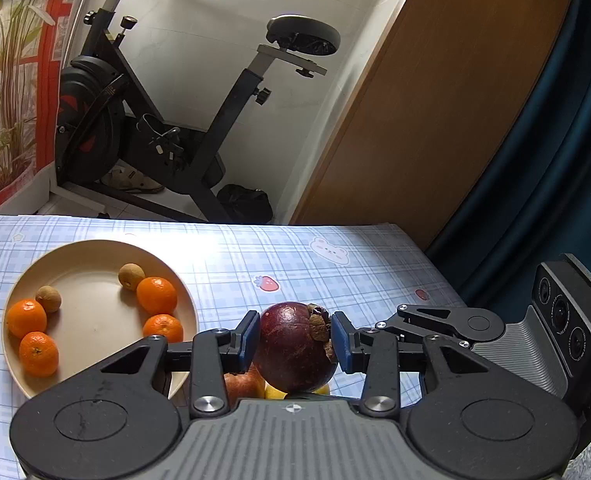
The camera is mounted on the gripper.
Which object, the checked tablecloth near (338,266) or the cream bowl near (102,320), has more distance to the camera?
The checked tablecloth is deeper.
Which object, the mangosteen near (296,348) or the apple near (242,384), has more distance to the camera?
The apple is deeper.
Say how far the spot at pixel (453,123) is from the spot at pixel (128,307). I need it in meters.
Close to 0.591 meters.
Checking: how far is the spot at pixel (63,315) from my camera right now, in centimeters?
About 19.9 centimeters.
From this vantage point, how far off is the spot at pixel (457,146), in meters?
0.491 meters.
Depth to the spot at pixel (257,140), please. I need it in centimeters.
Around 114.2 centimeters.
